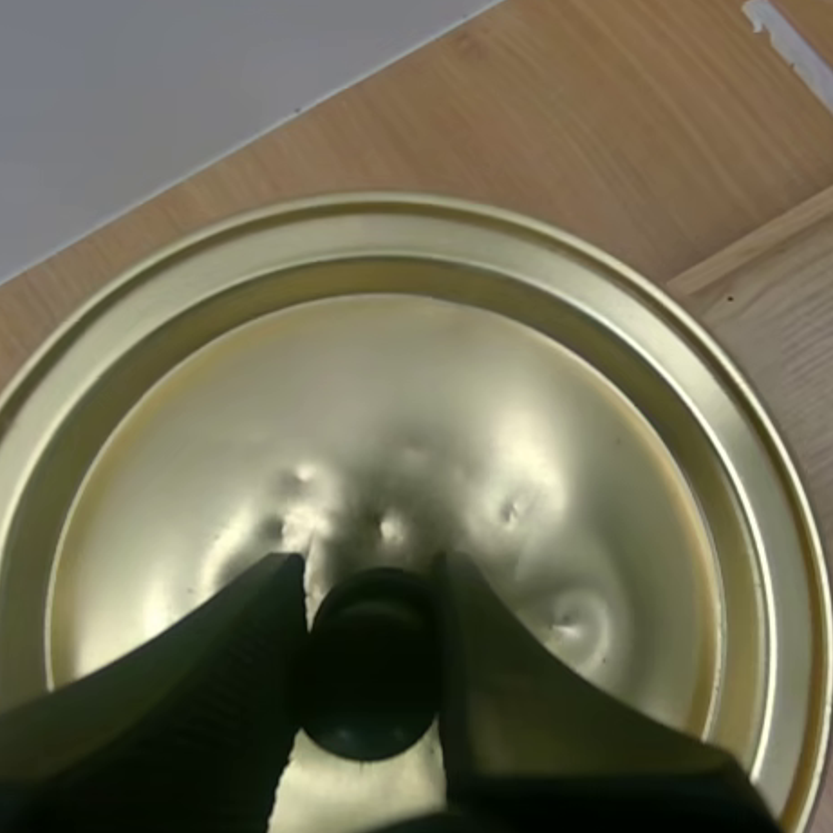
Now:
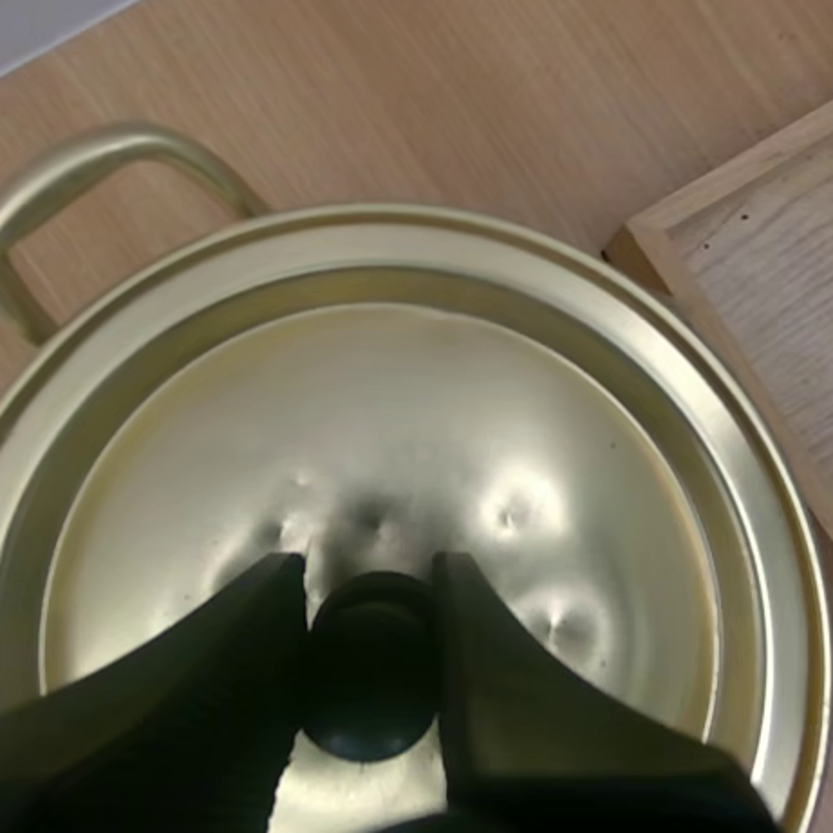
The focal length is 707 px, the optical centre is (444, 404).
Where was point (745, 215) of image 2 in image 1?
[730, 298]
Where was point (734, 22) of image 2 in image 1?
[720, 145]
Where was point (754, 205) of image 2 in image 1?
[737, 289]
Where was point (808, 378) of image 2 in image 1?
[787, 429]
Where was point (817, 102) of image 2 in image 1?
[791, 205]
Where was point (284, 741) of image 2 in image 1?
on the gripper
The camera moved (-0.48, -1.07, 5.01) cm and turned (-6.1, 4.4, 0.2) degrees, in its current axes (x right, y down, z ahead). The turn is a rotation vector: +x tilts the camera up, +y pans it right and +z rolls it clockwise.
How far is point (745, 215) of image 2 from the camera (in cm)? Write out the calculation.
In image 1: (730, 298)
Lens distortion: small
With the camera's turn undone = (730, 298) rotated by (6.1, -4.4, -0.2) degrees = (673, 223)
Parallax in x = 673 - 745 = -72 px
Pixels from centre = 673 - 444 = 229 px
Depth = (focal length × move right - pixels from centre × move ahead) / parallax = (707 × (-0.48) - 229 × 5.01) / (-72) = (-339.36 - 1147.29) / (-72) = -1486.65 / (-72) = 20.6 cm
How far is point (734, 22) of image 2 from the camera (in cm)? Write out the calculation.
In image 1: (720, 145)
Lens distortion: small
With the camera's turn undone = (720, 145) rotated by (6.1, -4.4, -0.2) degrees = (669, 63)
Parallax in x = 669 - 734 = -65 px
Pixels from centre = 669 - 444 = 225 px
Depth = (focal length × move right - pixels from centre × move ahead) / parallax = (707 × (-0.48) - 225 × 5.01) / (-65) = (-339.36 - 1127.25) / (-65) = -1466.61 / (-65) = 22.6 cm
